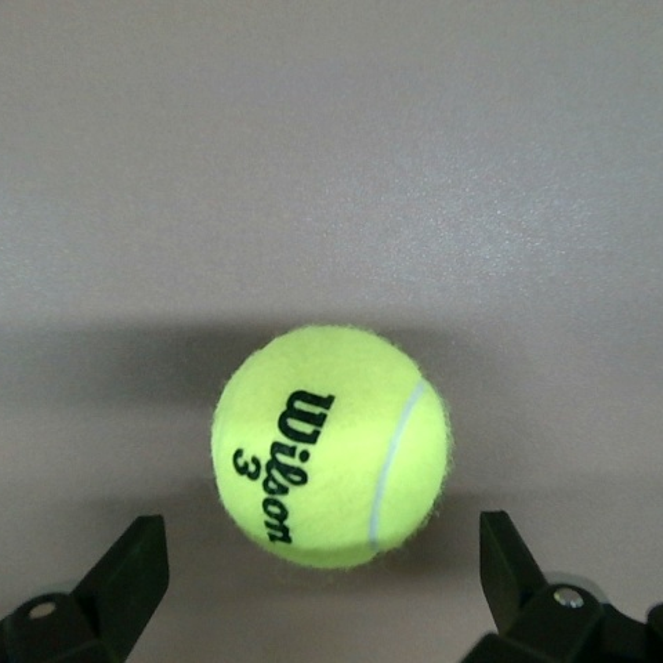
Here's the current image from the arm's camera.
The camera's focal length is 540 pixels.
Prompt: To grasp the ball @ (333,441), what opening width is needed, in centimeters? Just the number.
Response: 6.4

Prompt: i need the depth for the ball @ (333,441)
In centimeters, please. Just the number.
Response: 12.8

Prompt: So how far away from us is the black logo @ (299,424) in this picture, in centimeters? Just the number.
Response: 13.0

